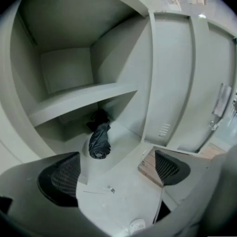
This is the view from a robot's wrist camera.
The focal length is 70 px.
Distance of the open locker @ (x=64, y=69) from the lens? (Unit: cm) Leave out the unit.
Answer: 28.0
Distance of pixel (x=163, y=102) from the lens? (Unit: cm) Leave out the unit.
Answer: 16.9
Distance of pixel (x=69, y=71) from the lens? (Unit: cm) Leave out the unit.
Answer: 30.6
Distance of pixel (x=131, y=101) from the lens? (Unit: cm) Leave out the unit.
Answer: 25.4
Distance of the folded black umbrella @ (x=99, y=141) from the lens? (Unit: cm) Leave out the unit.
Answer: 21.7
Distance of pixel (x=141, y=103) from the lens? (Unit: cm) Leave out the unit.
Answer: 22.0
